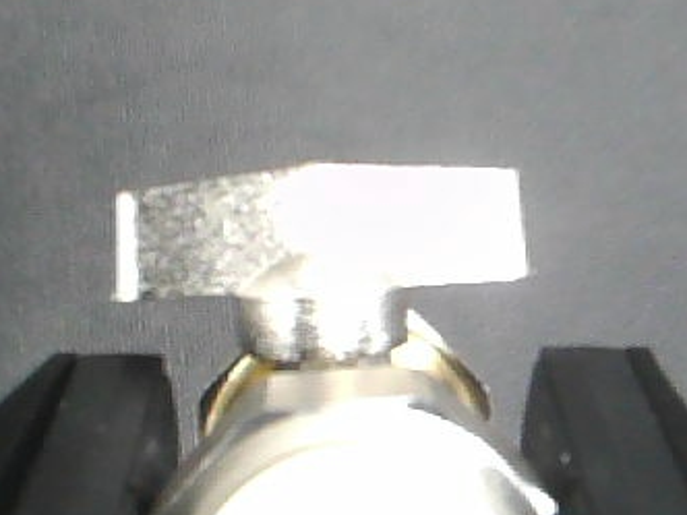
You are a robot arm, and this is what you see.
Q1. Give me the range from the camera to the valve at (359, 501). Measure in millimetres. Answer in JSON.
A1. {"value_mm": 91}

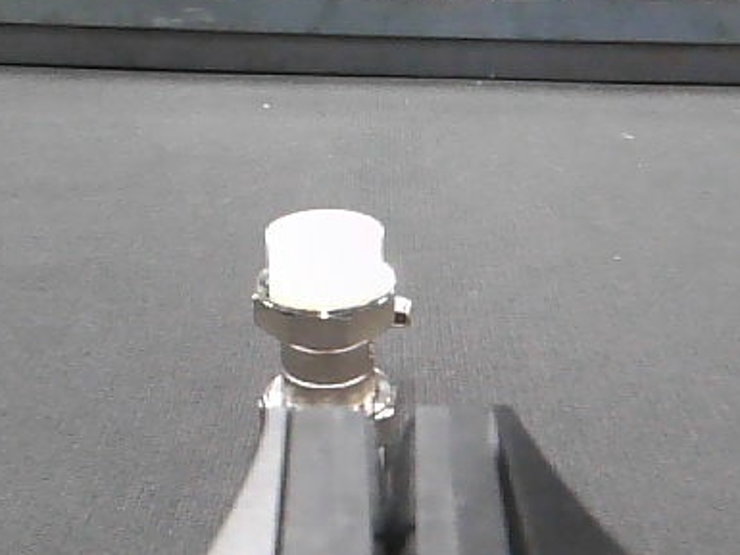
Q2. Give me the range from the camera to point (466, 208). Measure in millimetres. Answer in JSON.
A2. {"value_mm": 597}

